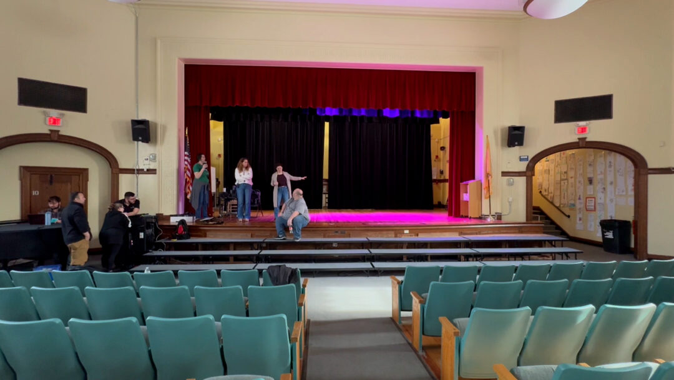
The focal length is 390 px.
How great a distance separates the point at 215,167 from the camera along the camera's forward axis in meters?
15.8

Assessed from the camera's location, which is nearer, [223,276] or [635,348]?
[635,348]

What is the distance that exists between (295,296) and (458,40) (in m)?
9.08

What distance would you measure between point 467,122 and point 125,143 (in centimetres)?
924

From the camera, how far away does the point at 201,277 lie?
441 cm

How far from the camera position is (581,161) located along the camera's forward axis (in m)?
11.7

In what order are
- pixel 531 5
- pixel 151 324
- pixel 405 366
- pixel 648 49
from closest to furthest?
pixel 151 324
pixel 405 366
pixel 531 5
pixel 648 49

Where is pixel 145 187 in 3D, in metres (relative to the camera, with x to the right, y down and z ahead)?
(-4.84, -0.06, 9.74)

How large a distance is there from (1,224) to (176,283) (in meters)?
5.38

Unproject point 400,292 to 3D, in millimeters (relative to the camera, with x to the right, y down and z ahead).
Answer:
(759, 1230, 4617)

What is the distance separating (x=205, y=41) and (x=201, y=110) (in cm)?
185

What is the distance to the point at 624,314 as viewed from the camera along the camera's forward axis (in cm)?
273

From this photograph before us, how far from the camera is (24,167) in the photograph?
28.2ft

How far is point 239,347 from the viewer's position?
2625mm

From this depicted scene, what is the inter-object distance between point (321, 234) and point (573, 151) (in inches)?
341

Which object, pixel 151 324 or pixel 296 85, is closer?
pixel 151 324

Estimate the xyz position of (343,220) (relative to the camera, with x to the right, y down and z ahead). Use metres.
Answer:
(0.17, 0.81, 10.05)

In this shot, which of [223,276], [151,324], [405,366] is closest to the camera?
[151,324]

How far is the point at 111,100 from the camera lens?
946 centimetres

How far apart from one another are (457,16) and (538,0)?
5417 millimetres

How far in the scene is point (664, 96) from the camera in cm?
902

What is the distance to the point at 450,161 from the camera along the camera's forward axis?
11492 millimetres

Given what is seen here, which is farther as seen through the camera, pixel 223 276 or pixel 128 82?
pixel 128 82
